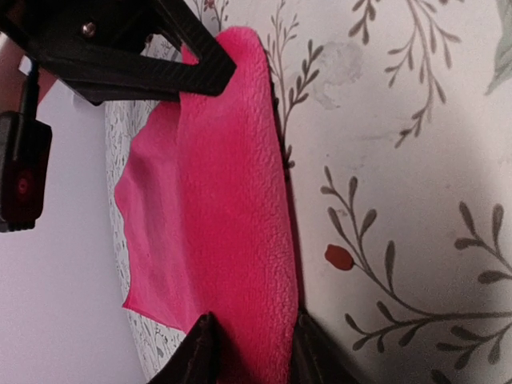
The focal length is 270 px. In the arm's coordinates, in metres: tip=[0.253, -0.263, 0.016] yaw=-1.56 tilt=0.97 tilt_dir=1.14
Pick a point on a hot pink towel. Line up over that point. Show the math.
Hot pink towel: at (202, 190)
Spot straight below the gripper: (254, 326)
Gap right in the image ≈ -0.017 m
Gap up in the image ≈ 0.050 m
Image right, in the arm's axes = (cos(yaw), sin(yaw)) = (cos(-1.56), sin(-1.56)) = (0.011, -1.000)
Image up, in the arm's axes = (-sin(yaw), cos(yaw)) = (1.000, 0.011)
Move = gap right * image right + gap up * image up = -0.017 * (0.011, -1.000) + 0.050 * (1.000, 0.011) = (0.050, 0.018) m
Target = tip + move = (0.253, -0.263) + (0.050, 0.018) = (0.303, -0.245) m
Distance to move = sqrt(0.050^2 + 0.018^2) = 0.053 m
Already lined up (within 0.02 m)? 0.053 >= 0.02, so no
